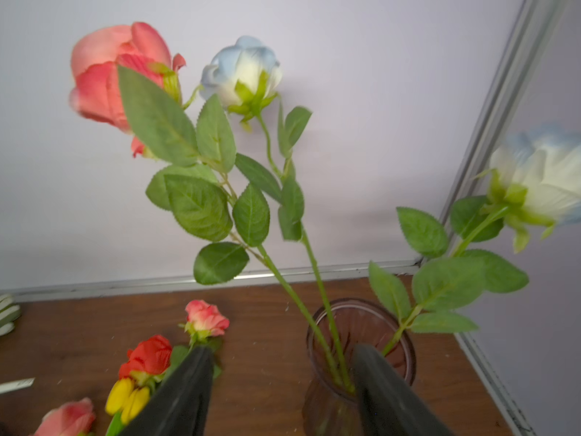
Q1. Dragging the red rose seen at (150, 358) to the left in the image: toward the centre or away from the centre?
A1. Away from the centre.

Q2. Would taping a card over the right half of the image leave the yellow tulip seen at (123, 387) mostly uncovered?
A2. Yes.

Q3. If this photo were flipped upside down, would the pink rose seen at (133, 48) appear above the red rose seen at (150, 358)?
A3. No.

